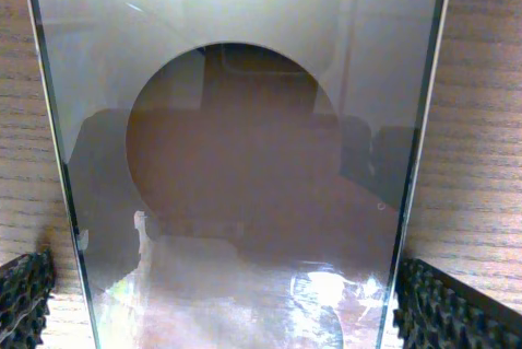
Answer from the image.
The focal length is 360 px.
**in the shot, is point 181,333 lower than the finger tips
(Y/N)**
Y

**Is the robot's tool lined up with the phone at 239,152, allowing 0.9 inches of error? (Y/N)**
N

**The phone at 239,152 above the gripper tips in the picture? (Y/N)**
Y

